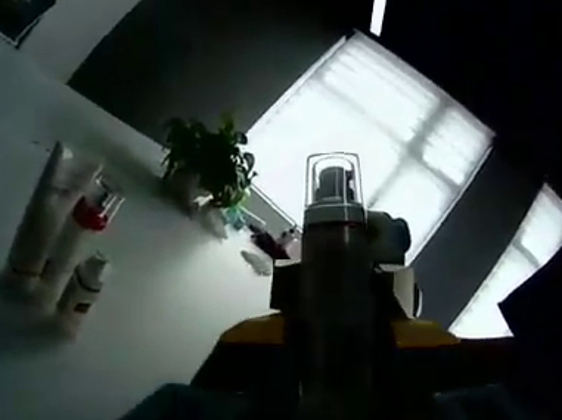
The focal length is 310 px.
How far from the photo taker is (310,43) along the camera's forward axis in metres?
2.671

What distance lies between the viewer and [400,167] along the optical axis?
2.488m

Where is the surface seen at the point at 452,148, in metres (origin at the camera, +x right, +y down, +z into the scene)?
(1.510, -0.531, 2.421)

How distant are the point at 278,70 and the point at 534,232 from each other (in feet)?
9.481

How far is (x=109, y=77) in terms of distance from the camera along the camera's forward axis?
2.828 m

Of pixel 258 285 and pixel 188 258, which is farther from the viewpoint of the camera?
pixel 258 285

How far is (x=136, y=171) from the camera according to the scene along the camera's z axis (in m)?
0.955

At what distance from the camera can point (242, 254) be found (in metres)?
1.158

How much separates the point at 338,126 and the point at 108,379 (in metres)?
2.623

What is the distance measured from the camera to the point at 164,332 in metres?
0.424

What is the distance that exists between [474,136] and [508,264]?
1237 mm

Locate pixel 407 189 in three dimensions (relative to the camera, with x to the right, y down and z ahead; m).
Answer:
(1.062, -0.163, 2.460)

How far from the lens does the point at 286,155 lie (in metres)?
2.672

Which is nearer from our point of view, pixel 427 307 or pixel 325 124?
pixel 427 307

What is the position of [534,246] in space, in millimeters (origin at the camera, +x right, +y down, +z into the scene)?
(2312, 420, 2166)

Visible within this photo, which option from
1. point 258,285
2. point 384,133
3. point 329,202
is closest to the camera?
point 329,202

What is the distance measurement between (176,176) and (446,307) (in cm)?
230.8

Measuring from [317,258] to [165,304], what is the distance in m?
0.452

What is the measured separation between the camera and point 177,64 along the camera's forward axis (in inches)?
111.62

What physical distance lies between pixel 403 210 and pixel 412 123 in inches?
31.19

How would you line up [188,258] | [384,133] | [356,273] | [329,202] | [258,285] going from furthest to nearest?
[384,133] → [258,285] → [188,258] → [329,202] → [356,273]

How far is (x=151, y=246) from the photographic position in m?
0.631

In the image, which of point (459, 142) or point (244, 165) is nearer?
point (244, 165)
